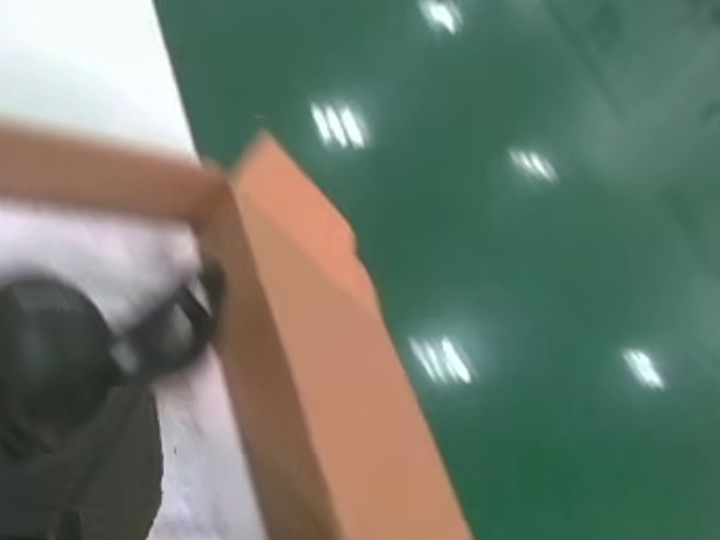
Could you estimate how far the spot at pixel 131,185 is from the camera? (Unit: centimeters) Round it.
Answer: Around 50 centimeters.
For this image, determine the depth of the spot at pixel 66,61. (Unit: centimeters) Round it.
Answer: That's 57 centimeters.
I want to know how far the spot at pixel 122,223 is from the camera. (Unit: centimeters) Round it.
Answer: Estimated at 50 centimeters.
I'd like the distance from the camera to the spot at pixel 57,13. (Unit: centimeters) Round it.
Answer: Maybe 59 centimeters.
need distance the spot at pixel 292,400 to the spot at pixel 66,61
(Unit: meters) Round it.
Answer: That's roughly 0.26 meters.
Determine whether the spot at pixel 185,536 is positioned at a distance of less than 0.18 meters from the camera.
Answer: No.
